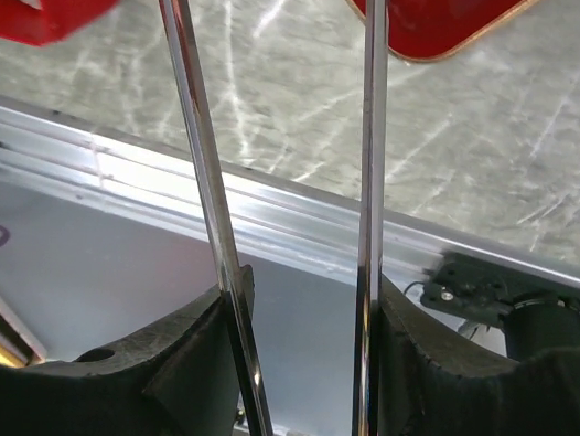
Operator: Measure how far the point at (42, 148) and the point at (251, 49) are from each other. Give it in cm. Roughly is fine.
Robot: Estimated: 22 centimeters.
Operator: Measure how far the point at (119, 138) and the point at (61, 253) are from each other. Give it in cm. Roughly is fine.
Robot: Estimated: 20 centimeters.
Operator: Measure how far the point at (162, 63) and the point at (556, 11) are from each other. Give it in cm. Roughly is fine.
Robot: Estimated: 24 centimeters.
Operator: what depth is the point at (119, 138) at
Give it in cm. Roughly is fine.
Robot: Approximately 36 centimeters.
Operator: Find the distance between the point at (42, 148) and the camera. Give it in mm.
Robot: Roughly 388 millimeters.
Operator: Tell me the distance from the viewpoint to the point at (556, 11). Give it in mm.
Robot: It's about 215 millimeters away.
